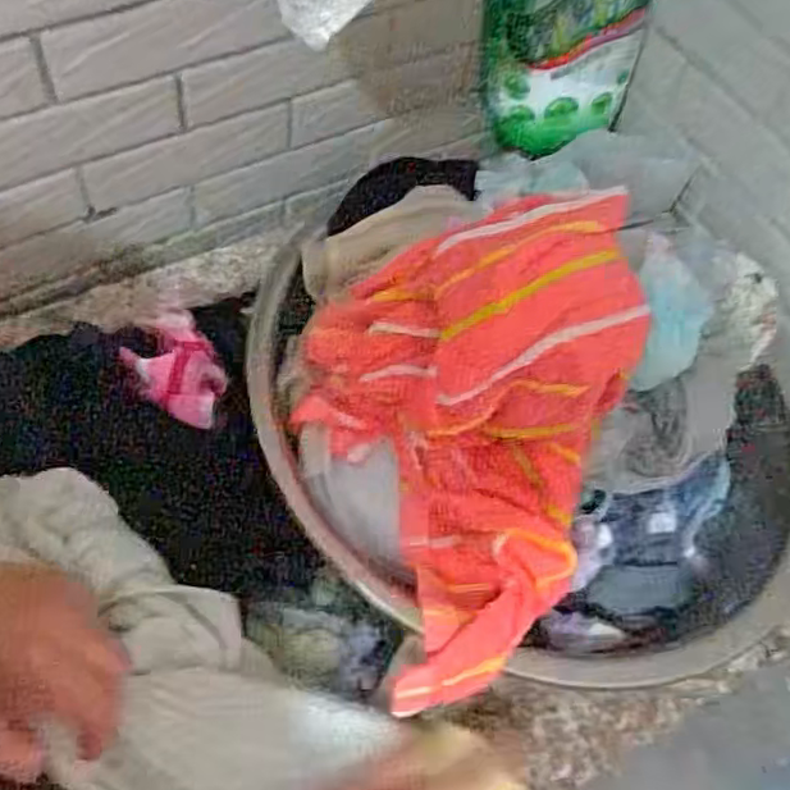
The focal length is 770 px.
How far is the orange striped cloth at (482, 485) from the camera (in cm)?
40.3
